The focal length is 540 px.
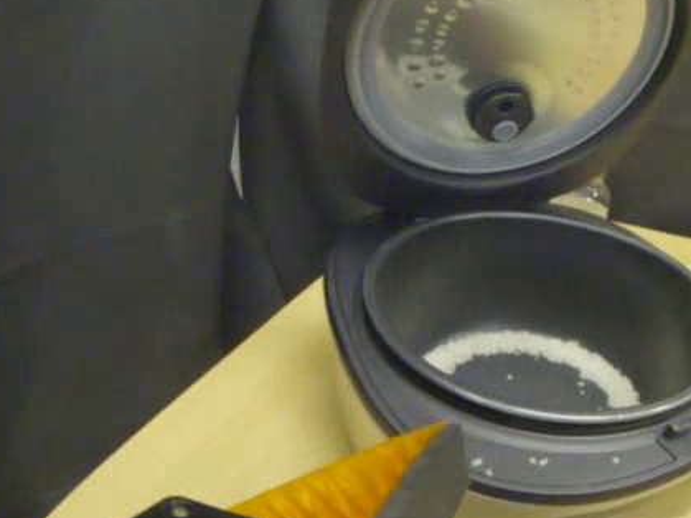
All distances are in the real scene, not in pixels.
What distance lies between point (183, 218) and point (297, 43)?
36.0 centimetres

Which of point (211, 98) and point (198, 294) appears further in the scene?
point (198, 294)

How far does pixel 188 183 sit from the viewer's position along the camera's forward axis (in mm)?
812

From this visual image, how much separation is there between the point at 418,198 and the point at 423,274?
5.7cm

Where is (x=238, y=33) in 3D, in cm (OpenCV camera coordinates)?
(-20.2, -37.6, 76.8)

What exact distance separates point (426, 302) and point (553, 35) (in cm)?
21.7

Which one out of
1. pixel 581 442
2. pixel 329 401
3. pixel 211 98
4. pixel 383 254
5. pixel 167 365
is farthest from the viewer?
pixel 167 365

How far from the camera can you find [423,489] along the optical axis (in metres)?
0.12

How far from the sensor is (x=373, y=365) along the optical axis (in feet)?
0.83

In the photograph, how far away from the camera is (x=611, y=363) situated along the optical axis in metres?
0.35

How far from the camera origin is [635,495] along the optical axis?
0.18 meters

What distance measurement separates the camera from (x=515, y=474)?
18.8 cm

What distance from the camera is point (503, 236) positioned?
35.7 cm

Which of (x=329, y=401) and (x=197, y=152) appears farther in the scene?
(x=197, y=152)

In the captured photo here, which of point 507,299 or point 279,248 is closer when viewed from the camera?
point 507,299

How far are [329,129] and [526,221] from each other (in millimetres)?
156

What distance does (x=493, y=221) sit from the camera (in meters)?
0.35

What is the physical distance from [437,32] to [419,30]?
11 mm

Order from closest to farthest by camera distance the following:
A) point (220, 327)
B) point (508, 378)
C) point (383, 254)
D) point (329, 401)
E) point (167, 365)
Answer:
point (383, 254) → point (508, 378) → point (329, 401) → point (167, 365) → point (220, 327)

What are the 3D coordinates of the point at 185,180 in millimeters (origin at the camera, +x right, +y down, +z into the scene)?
(-261, -122, 806)

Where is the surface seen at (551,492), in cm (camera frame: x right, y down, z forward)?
(6.7, 10.6, 17.7)

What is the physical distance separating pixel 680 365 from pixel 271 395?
12.51 inches

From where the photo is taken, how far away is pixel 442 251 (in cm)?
35.3
